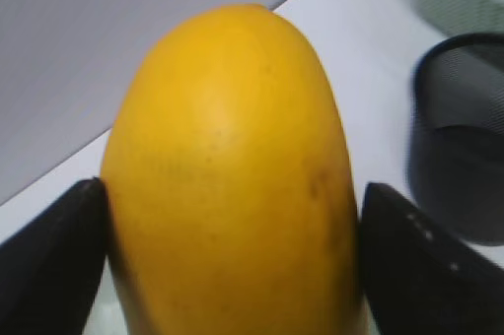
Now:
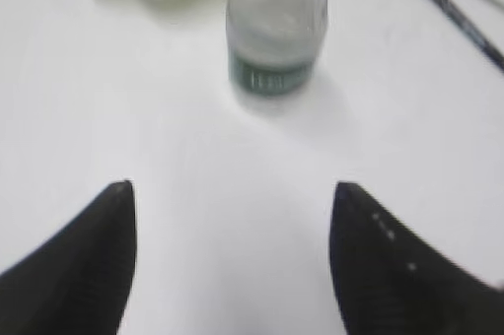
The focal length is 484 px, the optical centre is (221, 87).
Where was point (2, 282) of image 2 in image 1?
on the gripper
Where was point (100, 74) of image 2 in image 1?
out of view
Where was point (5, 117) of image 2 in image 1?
out of view
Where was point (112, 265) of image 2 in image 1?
on the gripper
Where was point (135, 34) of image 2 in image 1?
out of view
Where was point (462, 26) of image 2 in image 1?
out of view
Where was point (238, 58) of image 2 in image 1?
out of view
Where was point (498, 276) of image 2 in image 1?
out of view
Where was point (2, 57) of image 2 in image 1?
out of view
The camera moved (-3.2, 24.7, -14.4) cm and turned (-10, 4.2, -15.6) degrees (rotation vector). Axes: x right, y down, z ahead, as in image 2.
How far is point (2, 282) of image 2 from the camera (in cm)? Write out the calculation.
Same point in image 1: it moves with the camera, so can't triangulate
Depth ≈ 7.6 cm
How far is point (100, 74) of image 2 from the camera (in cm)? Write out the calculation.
Same point in image 1: out of view, so can't triangulate
Depth ≈ 36.7 cm
